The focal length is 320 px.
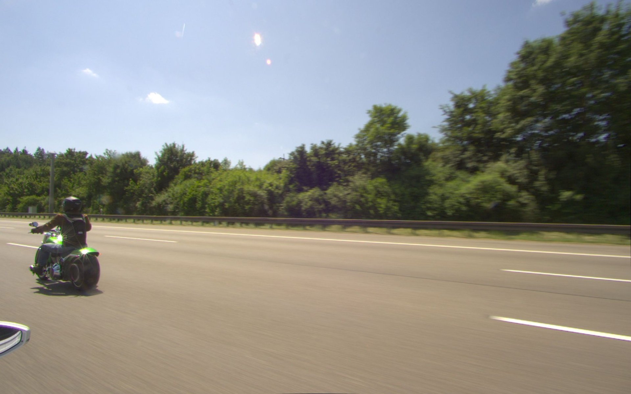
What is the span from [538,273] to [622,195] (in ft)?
46.9

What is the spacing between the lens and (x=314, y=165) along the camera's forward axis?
28.7 m

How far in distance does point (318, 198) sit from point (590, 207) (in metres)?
16.9

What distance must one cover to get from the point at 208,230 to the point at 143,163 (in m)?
29.5

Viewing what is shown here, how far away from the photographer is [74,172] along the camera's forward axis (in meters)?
51.8

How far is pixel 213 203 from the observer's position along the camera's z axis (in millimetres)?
31194

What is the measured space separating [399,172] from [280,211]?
408 inches

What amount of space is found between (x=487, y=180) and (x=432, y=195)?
11.5ft

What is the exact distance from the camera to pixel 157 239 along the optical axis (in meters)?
14.6

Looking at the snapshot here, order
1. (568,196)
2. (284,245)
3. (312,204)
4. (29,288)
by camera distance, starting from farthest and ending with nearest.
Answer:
1. (312,204)
2. (568,196)
3. (284,245)
4. (29,288)

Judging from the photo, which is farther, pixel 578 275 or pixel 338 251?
pixel 338 251

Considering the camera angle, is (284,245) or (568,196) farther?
(568,196)

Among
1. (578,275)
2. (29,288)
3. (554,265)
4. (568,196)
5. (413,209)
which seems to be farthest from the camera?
(413,209)

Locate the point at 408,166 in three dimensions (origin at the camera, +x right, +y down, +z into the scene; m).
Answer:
(7.41, -2.84, 25.97)

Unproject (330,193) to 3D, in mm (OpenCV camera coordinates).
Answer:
(1148, -726, 25145)

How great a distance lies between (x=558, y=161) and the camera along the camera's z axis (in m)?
18.3

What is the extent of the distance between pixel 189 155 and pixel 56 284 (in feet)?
125

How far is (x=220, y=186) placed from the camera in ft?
102

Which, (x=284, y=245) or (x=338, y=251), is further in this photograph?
(x=284, y=245)

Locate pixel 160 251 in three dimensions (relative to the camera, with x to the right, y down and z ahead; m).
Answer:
(-5.15, 1.54, 10.68)

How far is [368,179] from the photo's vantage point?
26.1m

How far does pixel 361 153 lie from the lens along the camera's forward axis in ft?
94.5

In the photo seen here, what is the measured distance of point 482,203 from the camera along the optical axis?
1926cm
